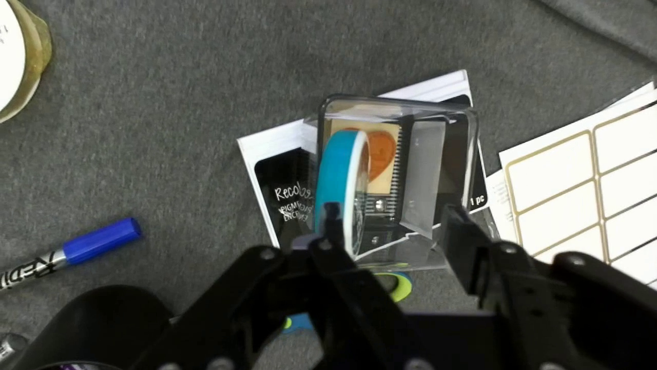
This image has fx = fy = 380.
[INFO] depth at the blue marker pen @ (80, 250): 25.7 centimeters
